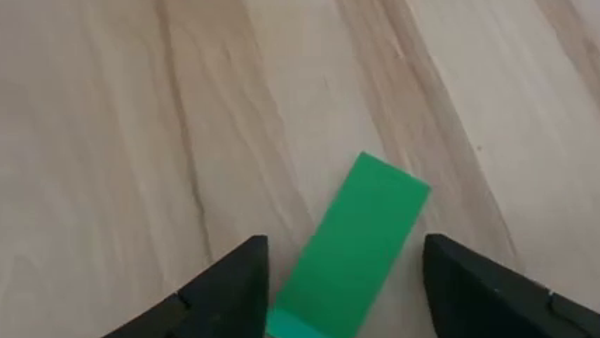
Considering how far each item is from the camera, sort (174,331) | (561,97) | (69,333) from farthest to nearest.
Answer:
(561,97) → (69,333) → (174,331)

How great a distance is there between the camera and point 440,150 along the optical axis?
3.87 inches

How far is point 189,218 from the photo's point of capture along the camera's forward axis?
91mm

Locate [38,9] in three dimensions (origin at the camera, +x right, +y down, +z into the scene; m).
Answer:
(-0.059, -0.036, 0.103)

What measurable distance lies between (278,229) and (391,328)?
30 mm

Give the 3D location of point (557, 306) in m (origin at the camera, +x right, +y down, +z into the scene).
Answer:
(0.039, 0.021, 0.069)

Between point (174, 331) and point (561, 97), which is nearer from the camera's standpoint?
point (174, 331)

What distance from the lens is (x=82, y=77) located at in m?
0.10

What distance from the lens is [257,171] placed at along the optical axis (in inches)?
3.73

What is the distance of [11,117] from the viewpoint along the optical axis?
0.312 feet

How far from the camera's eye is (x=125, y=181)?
93 millimetres

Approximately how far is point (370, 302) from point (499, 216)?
0.03m

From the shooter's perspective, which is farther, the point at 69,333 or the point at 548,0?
the point at 548,0

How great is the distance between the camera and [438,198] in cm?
9.5

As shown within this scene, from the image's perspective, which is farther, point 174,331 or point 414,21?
point 414,21

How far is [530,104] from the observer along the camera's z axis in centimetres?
10.3

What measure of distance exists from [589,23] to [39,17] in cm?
12.9

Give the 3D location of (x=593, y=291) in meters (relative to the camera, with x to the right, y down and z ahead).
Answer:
(0.060, 0.025, 0.092)

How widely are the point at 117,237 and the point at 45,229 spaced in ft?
0.04

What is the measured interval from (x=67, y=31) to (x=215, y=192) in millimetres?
51

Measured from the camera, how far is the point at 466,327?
82 millimetres

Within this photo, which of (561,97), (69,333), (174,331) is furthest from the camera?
(561,97)

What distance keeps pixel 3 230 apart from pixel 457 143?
0.09 metres
